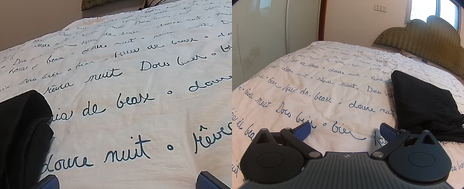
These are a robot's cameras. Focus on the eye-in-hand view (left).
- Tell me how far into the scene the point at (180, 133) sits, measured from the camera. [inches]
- roughly 6.0 inches
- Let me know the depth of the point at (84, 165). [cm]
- roughly 15.2 centimetres
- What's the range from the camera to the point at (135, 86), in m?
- roughly 0.218 metres
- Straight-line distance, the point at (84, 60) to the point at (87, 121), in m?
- roughly 0.137 metres
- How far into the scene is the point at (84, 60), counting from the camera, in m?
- roughly 0.310 metres
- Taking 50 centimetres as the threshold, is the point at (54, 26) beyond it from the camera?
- yes
